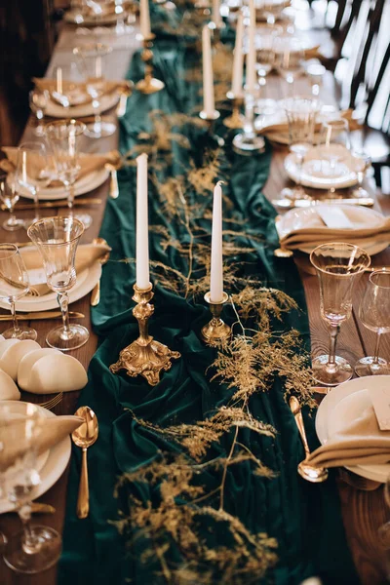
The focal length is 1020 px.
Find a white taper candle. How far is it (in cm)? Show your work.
Pixel: (141, 224)
Edges: (141, 154), (142, 288)
Size in the image = √((142 − 141)² + (288 − 154)²) = 134 px
Real size ≈ 20.5 cm
Depth = focal length × real size / size in the image = 1020 × 20.5 / 134 = 156.0 cm
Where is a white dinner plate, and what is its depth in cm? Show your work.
Pixel: (78, 186)
Edges: (22, 196), (107, 177)
Size in the image = √((107 − 22)² + (196 − 177)²) = 87 px
Real size ≈ 18.8 cm
Depth = focal length × real size / size in the image = 1020 × 18.8 / 87 = 220.4 cm
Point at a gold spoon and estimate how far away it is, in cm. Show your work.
Pixel: (84, 443)
Edges: (82, 517), (87, 407)
Size in the image = √((87 − 82)² + (517 − 407)²) = 110 px
Real size ≈ 16.7 cm
Depth = focal length × real size / size in the image = 1020 × 16.7 / 110 = 154.9 cm
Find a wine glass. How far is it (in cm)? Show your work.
Pixel: (336, 301)
Edges: (330, 385), (340, 243)
Size in the image = √((340 − 330)² + (385 − 243)²) = 142 px
Real size ≈ 23.2 cm
Depth = focal length × real size / size in the image = 1020 × 23.2 / 142 = 166.6 cm
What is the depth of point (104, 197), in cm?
218.0
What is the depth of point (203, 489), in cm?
144.9
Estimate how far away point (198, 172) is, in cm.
227.7
